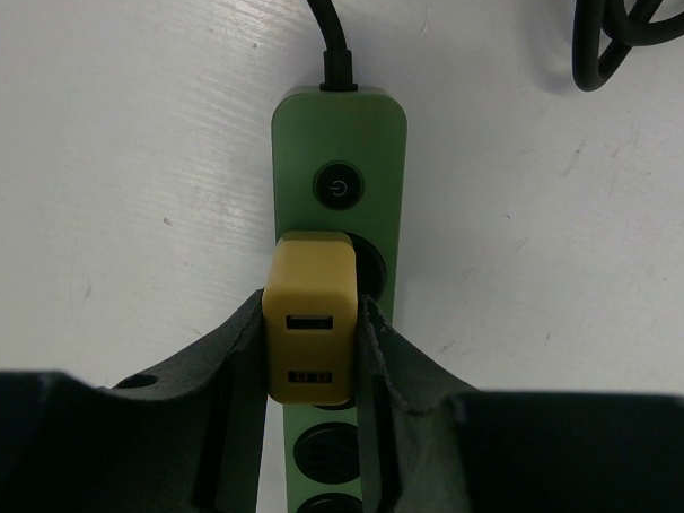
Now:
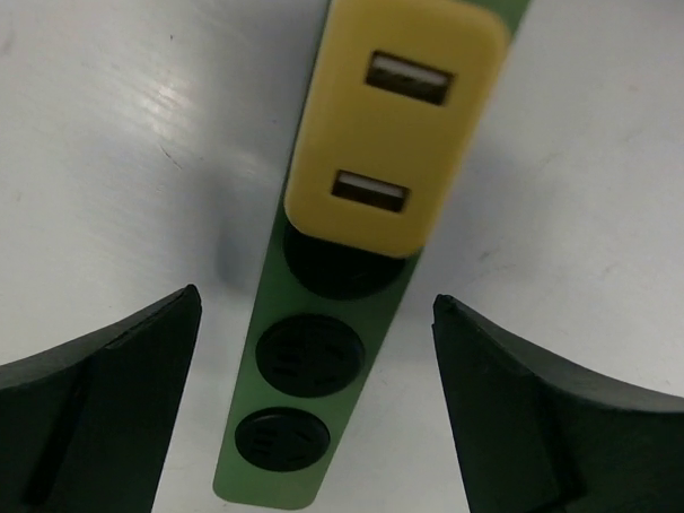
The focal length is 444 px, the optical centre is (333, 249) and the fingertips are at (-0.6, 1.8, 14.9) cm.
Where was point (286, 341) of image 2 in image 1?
[313, 446]
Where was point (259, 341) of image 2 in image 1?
[294, 449]
